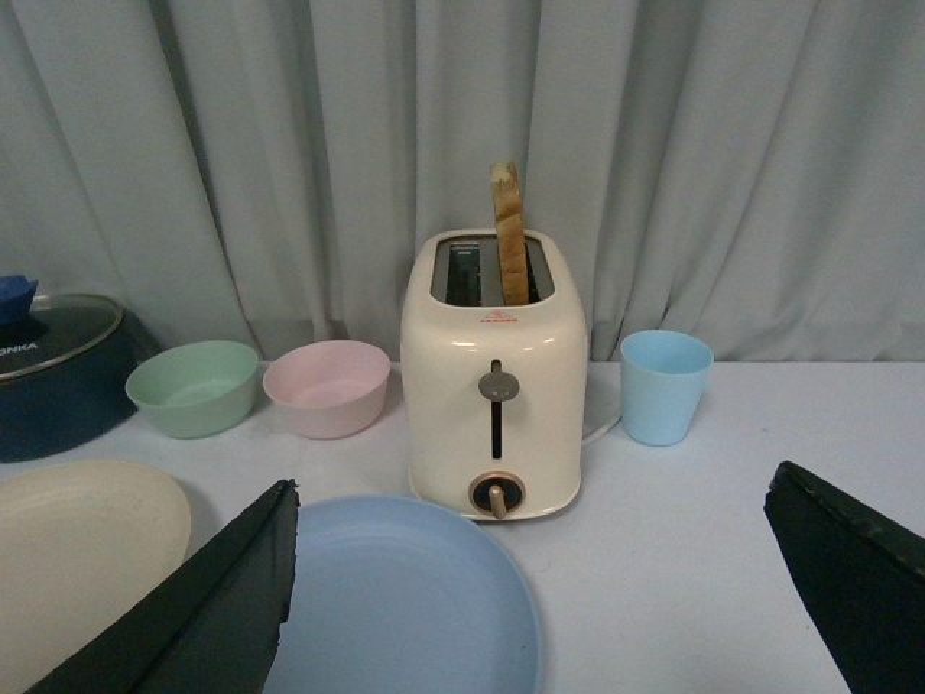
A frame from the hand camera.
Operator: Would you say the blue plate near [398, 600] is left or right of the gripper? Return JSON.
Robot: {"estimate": "left"}
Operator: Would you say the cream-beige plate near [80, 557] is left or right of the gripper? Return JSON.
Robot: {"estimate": "left"}
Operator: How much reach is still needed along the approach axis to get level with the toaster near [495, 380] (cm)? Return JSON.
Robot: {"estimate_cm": 21.7}
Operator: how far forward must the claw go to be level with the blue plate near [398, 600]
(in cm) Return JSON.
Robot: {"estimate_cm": 16.8}
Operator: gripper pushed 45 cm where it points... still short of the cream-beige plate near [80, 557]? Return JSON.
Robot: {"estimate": false}
